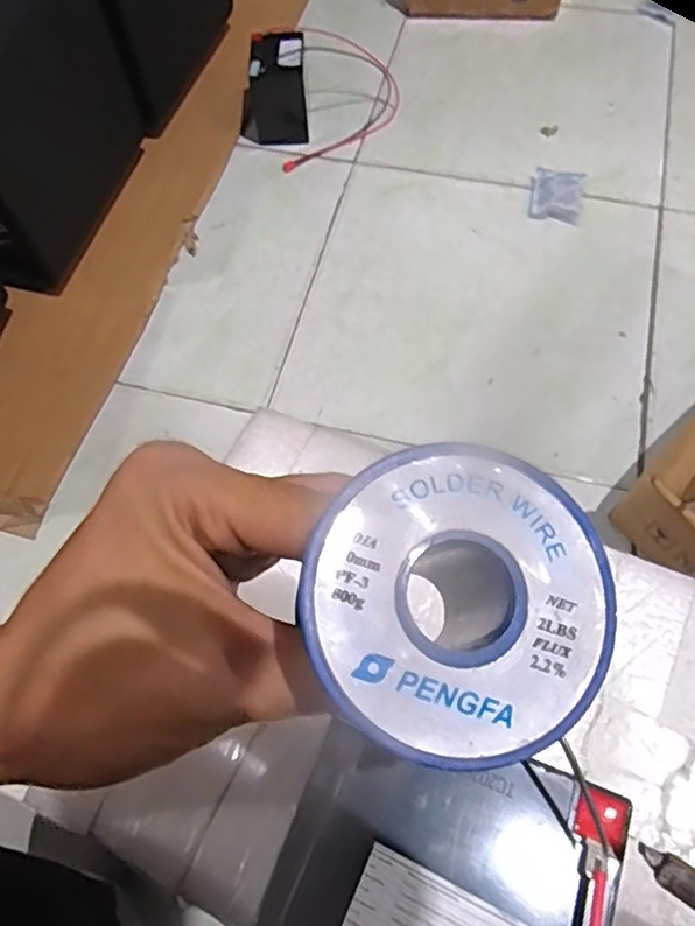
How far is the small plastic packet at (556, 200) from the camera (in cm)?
83.6
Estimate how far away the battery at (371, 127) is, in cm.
89.2
